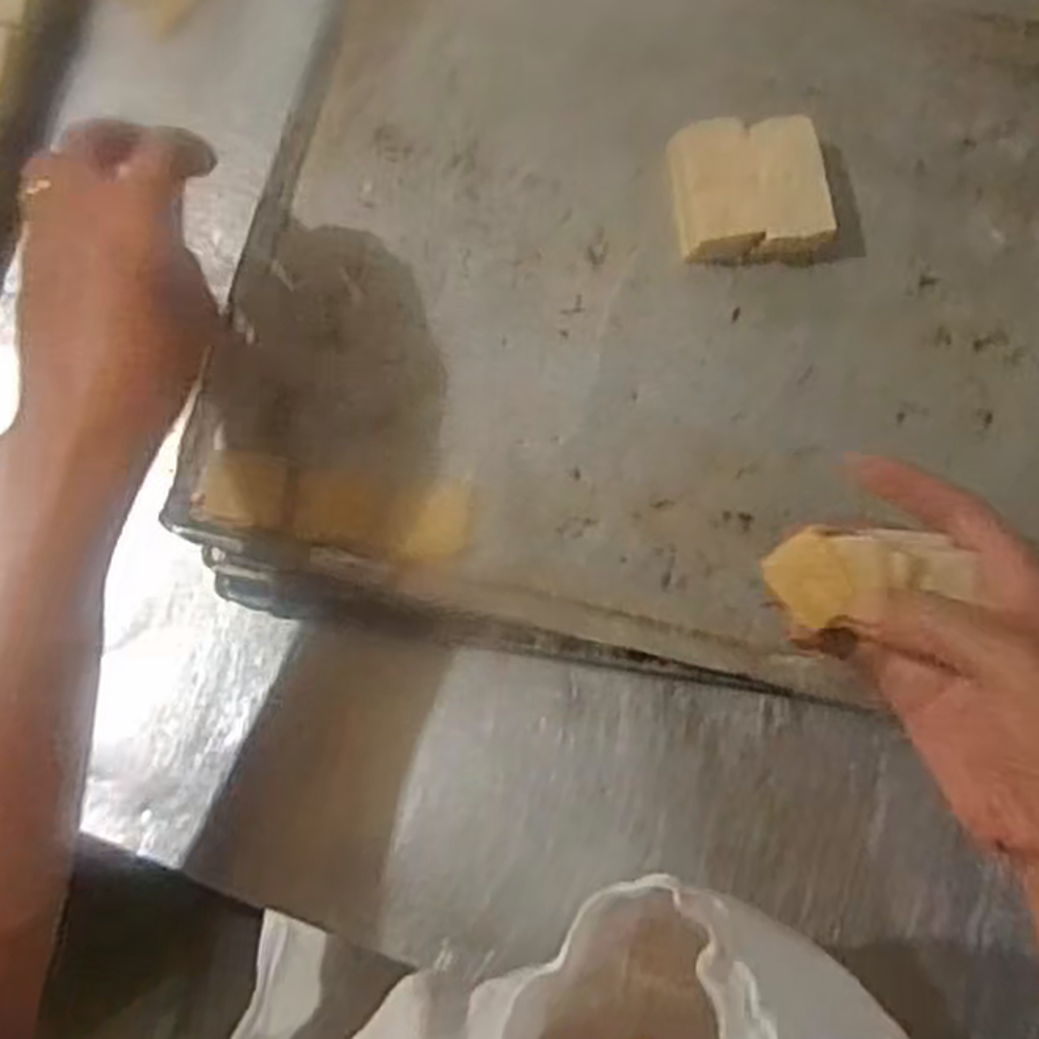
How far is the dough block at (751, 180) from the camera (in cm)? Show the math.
Edge pixels: (668, 191), (831, 191)
Physical size ≈ 7.2 cm
Apparent size = 831 - 668 = 163 px
Focal length ≈ 1110 px
Depth = focal length × physical size / apparent size = 1110 × 7.2 / 163 = 49.0 cm
